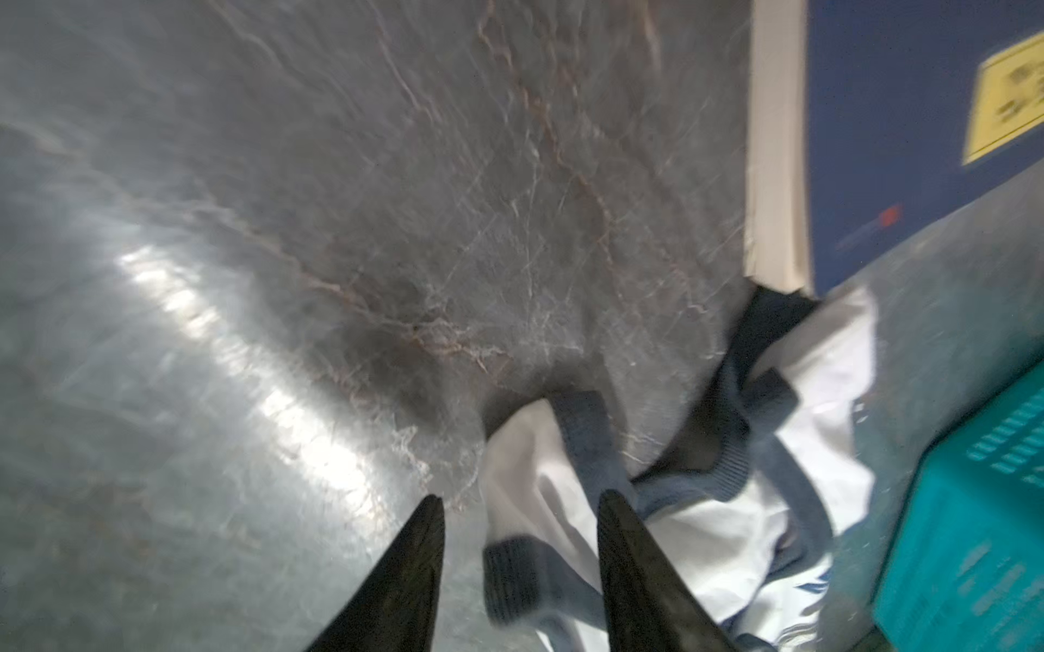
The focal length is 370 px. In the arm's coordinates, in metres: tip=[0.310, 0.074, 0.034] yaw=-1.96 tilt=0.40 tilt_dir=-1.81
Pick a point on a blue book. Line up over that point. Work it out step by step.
Blue book: at (902, 112)
Going straight down, the gripper lands at: (493, 462)
Gap right in the picture ≈ 0.121 m
Gap up in the picture ≈ 0.093 m
Picture right, in the arm's axes = (cos(yaw), sin(yaw)) = (cos(-1.96), sin(-1.96)) = (-0.379, -0.925)
Picture up, in the arm's axes = (-sin(yaw), cos(yaw)) = (0.925, -0.379)
Move = gap right × picture right + gap up × picture up = 0.121 × (-0.379, -0.925) + 0.093 × (0.925, -0.379) = (0.040, -0.147) m
New position = tip + move = (0.310, 0.074) + (0.040, -0.147) = (0.350, -0.073) m
Distance to move = √(0.040² + (-0.147)²) = 0.152 m
Lined up before the move (within 0.02 m)? 0.152 ≥ 0.02, so no
